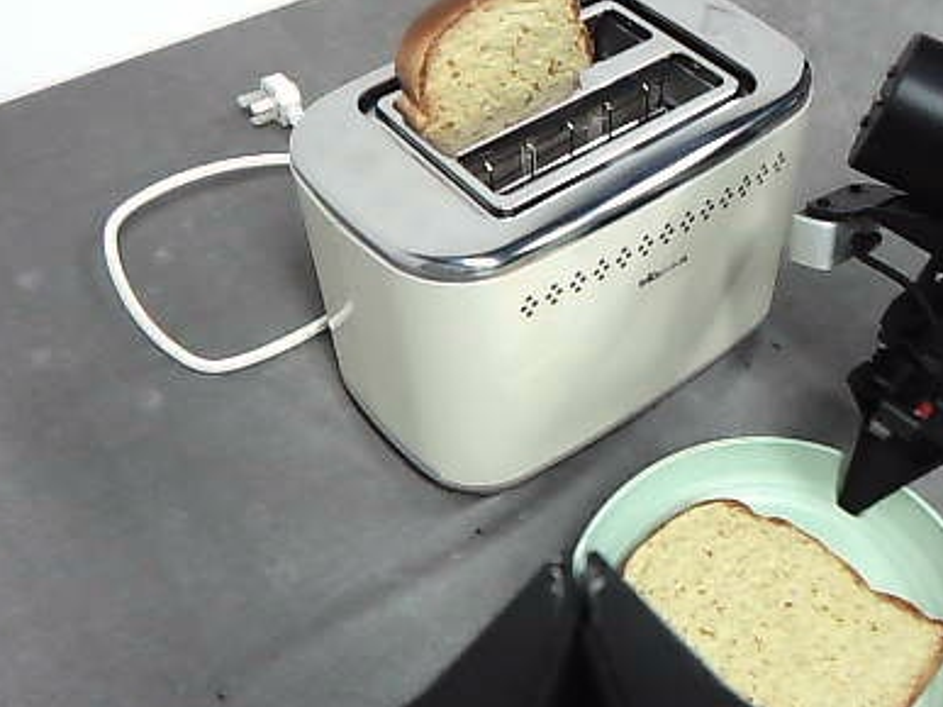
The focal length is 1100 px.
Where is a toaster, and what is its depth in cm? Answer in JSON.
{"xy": [527, 284], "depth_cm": 47.3}
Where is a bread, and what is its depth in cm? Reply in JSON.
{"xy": [827, 654], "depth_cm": 50.4}
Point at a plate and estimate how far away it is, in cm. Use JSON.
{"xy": [902, 547], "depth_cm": 54.5}
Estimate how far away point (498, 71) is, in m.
0.528
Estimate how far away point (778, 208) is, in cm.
57.7
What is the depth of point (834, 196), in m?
0.493
